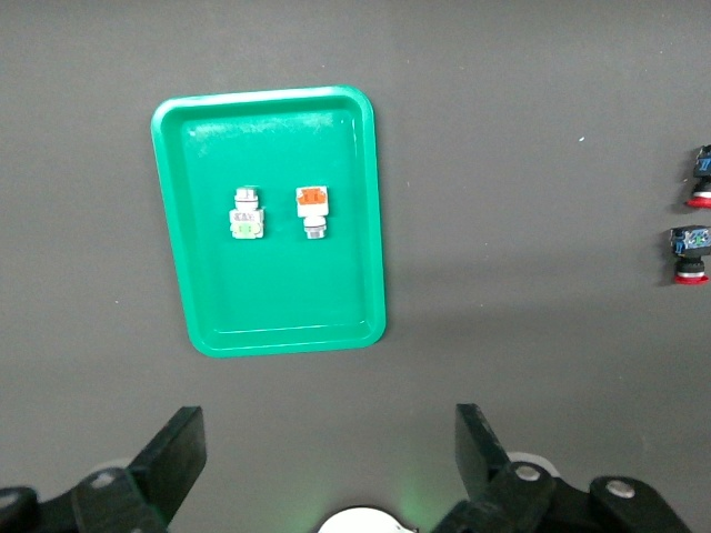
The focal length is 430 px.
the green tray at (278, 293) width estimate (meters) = 0.262
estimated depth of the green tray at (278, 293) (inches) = 23.3
